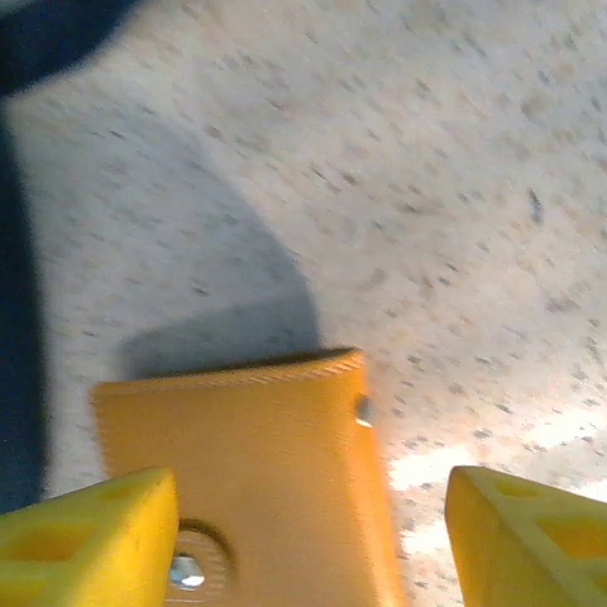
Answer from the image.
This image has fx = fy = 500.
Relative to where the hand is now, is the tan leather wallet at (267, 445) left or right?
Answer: left
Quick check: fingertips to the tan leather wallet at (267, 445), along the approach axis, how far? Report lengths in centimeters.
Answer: 3
